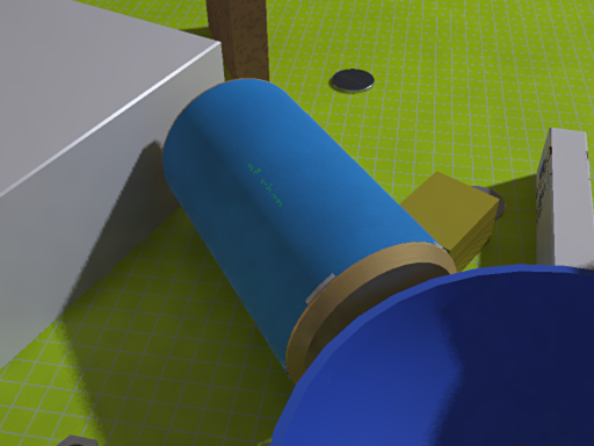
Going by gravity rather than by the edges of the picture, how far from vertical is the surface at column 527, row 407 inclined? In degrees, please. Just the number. 55
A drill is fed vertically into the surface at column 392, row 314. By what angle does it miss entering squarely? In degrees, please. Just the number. 81
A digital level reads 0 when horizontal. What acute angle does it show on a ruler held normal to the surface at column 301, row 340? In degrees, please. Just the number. 14
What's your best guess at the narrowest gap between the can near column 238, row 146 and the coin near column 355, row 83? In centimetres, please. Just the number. 9.2
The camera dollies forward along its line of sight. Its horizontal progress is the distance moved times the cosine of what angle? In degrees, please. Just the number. 42
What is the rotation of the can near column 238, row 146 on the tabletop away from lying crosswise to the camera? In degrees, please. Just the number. 62
